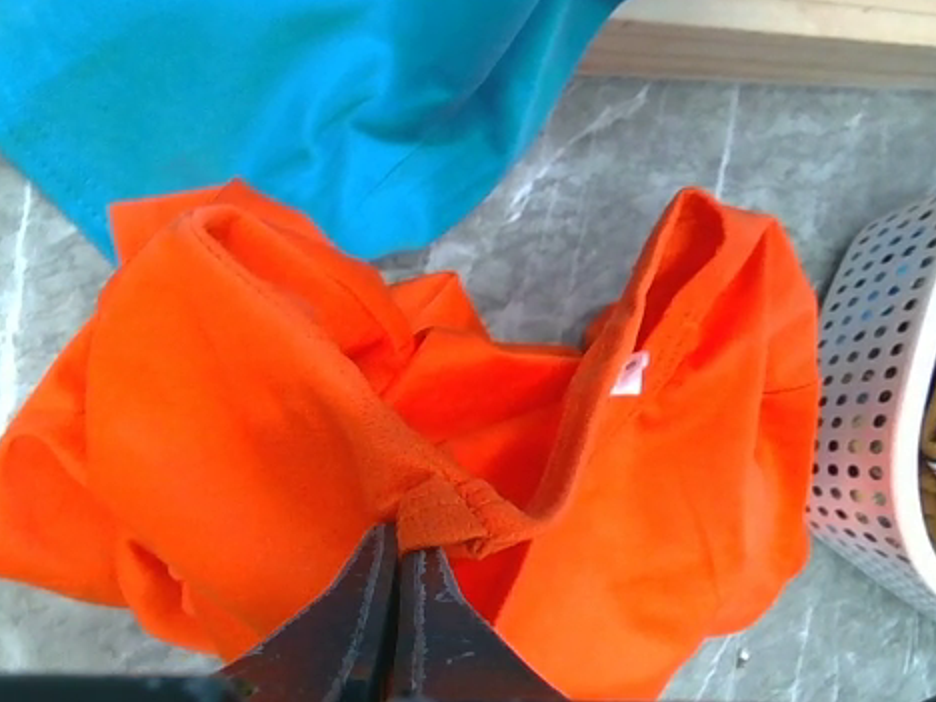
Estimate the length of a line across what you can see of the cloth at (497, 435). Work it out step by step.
Physical span ≈ 30.9 cm
Endpoints: (24, 404), (812, 456)
Span in the image = √((812 - 24)² + (456 - 404)²) = 790 px
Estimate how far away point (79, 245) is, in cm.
25.9
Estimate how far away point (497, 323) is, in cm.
33.5
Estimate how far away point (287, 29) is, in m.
0.24
